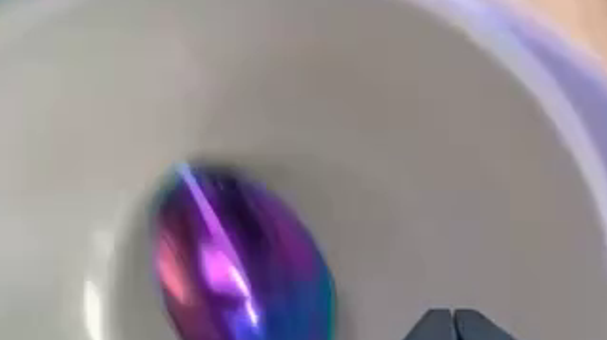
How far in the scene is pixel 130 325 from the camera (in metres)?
0.184

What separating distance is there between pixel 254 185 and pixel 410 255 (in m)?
0.050

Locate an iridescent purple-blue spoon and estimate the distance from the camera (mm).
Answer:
(240, 293), 172 mm

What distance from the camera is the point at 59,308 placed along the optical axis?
0.596 feet

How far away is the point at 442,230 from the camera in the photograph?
17.2 cm

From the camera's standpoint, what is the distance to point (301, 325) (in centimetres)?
17.2

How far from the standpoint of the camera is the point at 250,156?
18.5 centimetres

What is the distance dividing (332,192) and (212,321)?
50 mm

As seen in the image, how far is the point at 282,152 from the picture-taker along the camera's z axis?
0.601ft

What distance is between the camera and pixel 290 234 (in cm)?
17.8

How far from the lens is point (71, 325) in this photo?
18.2 cm

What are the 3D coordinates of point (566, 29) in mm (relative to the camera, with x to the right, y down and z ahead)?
(90, -49, 205)

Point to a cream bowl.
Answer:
(541, 154)

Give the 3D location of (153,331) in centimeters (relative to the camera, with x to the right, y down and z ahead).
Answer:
(-4.3, 4.7, 18.3)
